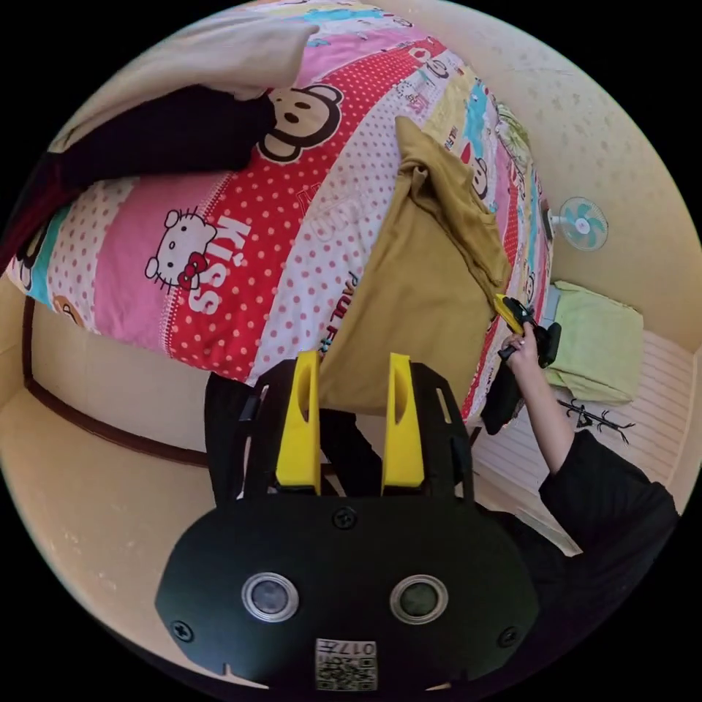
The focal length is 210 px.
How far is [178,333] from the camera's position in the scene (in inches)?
6.56

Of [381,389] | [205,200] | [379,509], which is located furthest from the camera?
[381,389]

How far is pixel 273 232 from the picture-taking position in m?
0.187

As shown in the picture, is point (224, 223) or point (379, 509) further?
point (224, 223)

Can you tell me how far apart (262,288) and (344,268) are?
4.08 inches

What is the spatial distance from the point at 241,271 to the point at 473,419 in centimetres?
74.4

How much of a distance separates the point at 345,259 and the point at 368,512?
25.4 cm

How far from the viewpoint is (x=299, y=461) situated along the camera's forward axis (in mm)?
66

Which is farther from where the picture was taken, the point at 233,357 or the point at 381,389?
the point at 381,389

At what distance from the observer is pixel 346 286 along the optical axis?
0.247 meters

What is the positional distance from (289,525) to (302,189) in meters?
0.287

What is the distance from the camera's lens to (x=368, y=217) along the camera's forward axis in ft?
0.798

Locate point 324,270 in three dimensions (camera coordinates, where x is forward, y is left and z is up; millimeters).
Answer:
(229, 35, 103)

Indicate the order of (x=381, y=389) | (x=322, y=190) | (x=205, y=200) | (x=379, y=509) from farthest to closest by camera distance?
1. (x=381, y=389)
2. (x=322, y=190)
3. (x=205, y=200)
4. (x=379, y=509)

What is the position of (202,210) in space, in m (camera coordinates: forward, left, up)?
(0.142, 0.154, 0.150)

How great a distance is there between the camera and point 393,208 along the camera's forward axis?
253 mm

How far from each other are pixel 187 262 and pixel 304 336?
0.498 ft

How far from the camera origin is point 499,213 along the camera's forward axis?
0.439 meters

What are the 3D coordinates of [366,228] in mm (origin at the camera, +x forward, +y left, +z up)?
(247, -18, 175)

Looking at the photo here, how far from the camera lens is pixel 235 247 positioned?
0.171 meters

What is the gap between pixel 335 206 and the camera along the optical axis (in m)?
0.216

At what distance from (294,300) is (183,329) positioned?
0.125 metres

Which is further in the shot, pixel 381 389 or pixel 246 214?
pixel 381 389
